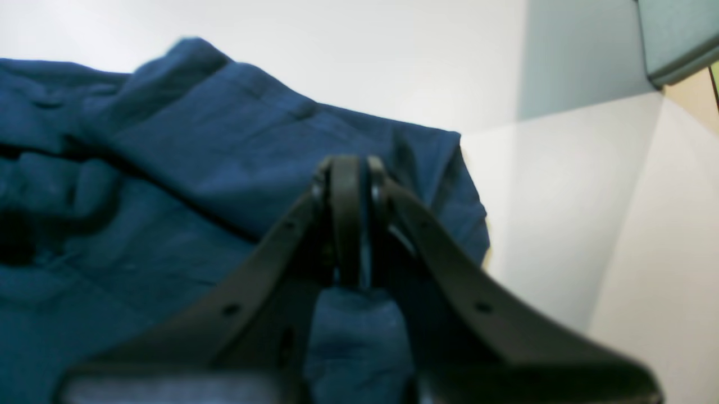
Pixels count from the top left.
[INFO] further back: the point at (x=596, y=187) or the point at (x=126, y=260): The point at (x=596, y=187).
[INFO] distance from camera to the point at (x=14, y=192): 14.7 centimeters.
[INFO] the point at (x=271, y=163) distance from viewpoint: 16.4 centimeters.
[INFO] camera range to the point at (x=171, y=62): 16.0 centimeters.
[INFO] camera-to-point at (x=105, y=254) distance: 15.9 centimeters.
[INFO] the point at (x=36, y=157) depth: 15.7 centimeters.
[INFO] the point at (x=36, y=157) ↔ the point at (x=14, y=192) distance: 2.1 centimeters.
